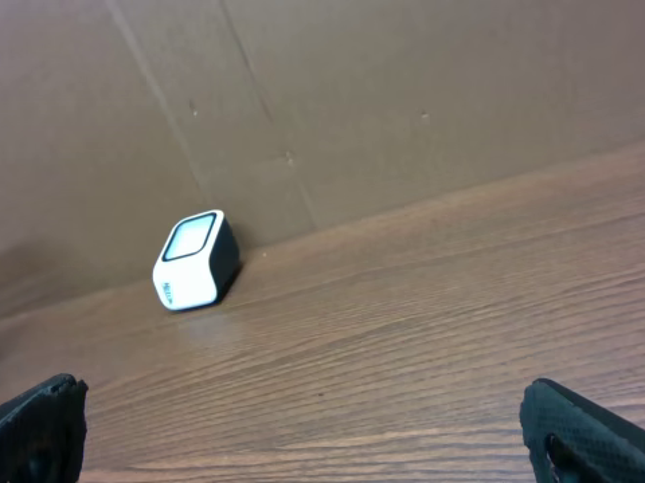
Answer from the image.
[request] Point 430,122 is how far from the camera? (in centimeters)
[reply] 57
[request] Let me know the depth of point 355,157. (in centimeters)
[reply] 60
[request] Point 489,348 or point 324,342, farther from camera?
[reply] point 324,342
